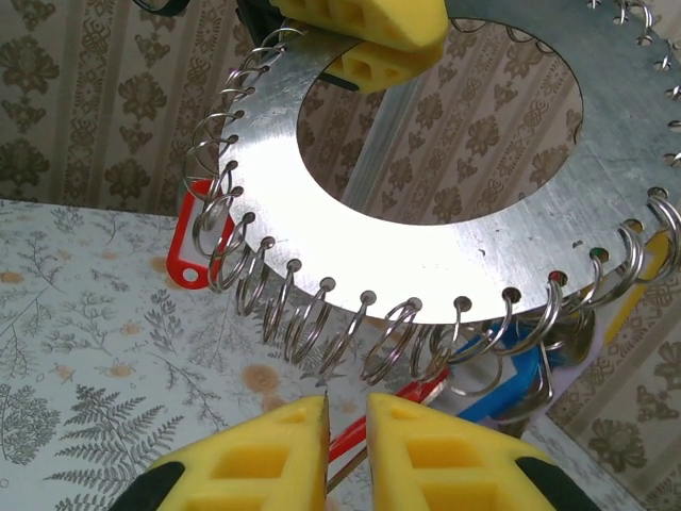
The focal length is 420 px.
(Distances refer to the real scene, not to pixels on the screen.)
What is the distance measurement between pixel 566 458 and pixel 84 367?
0.548 meters

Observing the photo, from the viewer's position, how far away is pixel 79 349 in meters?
0.377

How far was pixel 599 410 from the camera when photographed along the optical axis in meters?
0.557

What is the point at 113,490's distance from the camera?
0.286m

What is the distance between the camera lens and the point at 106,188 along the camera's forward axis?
672mm

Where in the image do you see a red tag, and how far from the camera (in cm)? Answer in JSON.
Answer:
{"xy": [181, 260], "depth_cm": 17.0}

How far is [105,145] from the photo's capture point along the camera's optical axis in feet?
2.090

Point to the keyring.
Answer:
[426,257]

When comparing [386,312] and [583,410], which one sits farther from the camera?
[583,410]

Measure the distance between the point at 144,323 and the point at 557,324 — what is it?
43.2 cm

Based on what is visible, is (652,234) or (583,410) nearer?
(652,234)

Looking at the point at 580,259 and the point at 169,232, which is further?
the point at 169,232

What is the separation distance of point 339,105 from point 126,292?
1.775 feet

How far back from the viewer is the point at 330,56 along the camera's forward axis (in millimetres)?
149

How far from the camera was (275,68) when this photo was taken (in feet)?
0.494

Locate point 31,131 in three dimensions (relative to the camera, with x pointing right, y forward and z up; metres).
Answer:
(-0.440, 0.578, 0.174)

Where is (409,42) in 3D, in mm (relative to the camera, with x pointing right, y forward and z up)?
(22, 141, 73)

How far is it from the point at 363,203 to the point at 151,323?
23.35 inches

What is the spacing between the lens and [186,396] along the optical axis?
1.238ft
